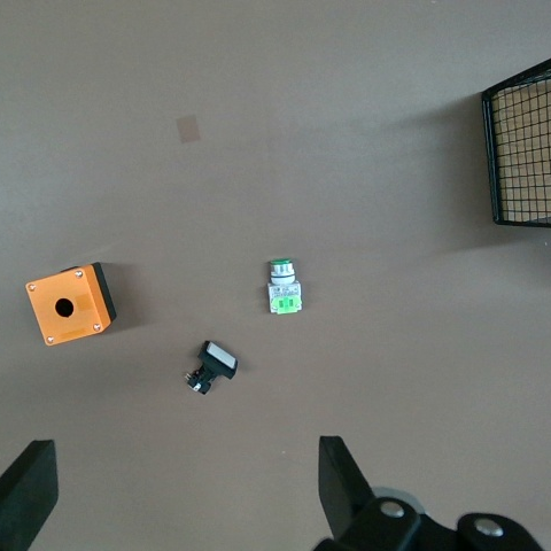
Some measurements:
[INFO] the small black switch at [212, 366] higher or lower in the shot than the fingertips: Higher
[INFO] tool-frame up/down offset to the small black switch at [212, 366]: Down: 0.075 metres
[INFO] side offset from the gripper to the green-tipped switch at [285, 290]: Right: 0.089 metres
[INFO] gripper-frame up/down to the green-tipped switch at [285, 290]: Up: 0.018 metres
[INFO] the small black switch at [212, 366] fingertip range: 0.377 metres
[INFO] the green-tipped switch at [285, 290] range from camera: 0.529 metres
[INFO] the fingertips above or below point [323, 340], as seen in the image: Below
